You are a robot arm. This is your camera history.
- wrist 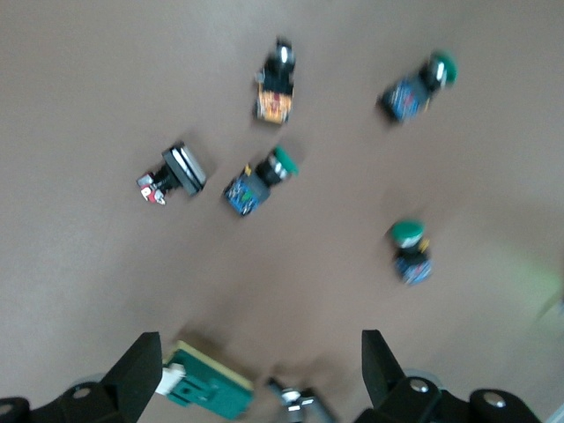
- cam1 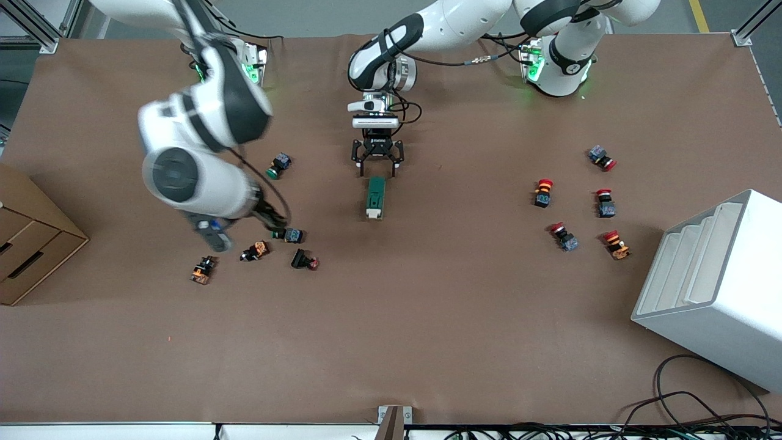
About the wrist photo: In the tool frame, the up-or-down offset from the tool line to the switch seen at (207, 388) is 0.17 m down.
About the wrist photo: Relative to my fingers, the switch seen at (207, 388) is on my left.
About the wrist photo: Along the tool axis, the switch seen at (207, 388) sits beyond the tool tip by 0.22 m.
